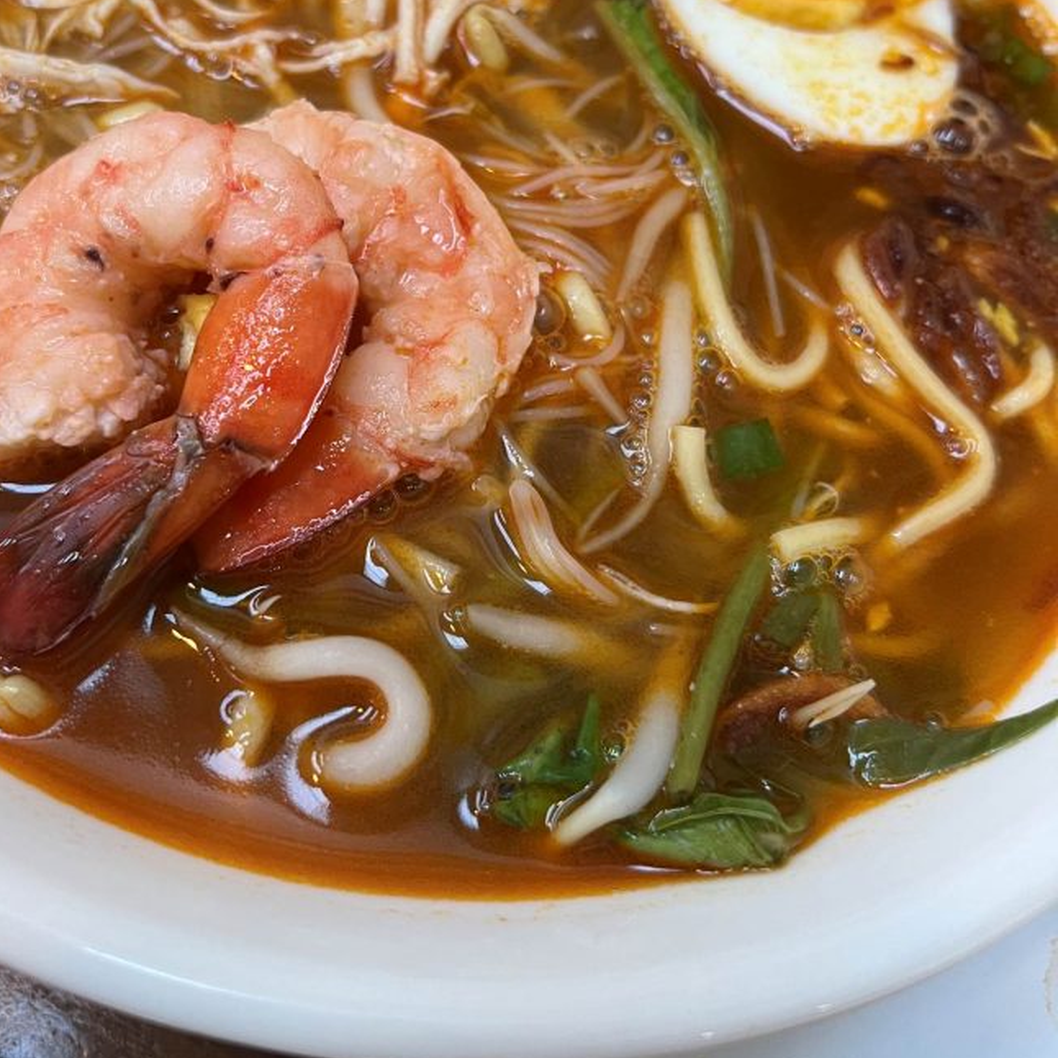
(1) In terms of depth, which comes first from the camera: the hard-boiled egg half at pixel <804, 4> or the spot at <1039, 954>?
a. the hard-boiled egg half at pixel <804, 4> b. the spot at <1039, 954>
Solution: b
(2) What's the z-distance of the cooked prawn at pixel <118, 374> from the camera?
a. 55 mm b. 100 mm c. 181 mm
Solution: c
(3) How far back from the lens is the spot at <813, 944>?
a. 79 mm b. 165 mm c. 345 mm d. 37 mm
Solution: b
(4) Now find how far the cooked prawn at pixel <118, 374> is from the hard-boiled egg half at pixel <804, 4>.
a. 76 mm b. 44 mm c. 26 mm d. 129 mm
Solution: d
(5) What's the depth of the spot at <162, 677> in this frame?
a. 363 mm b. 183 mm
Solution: b
